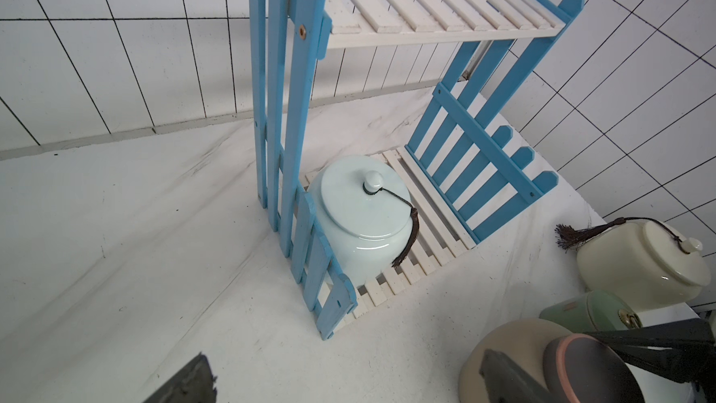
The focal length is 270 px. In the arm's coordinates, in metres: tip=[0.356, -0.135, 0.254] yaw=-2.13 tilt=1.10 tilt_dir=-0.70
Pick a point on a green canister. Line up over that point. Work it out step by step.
Green canister: at (583, 314)
Going straight down, the gripper lands at: (282, 398)
Gap right in the image ≈ 0.368 m
Gap up in the image ≈ 0.084 m
Image right, in the arm's axes = (cos(yaw), sin(yaw)) = (cos(-2.13), sin(-2.13)) = (-0.531, -0.848)
Image up, in the arm's axes = (-sin(yaw), cos(yaw)) = (0.848, -0.531)
Move = gap right × image right + gap up × image up = 0.368 × (-0.531, -0.848) + 0.084 × (0.848, -0.531) = (-0.124, -0.357) m
New position = tip + move = (0.356, -0.135) + (-0.124, -0.357) = (0.232, -0.492) m
Length of the move = √((-0.124)² + (-0.357)²) = 0.378 m
Already lined up (within 0.02 m)? 0.378 ≥ 0.02, so no
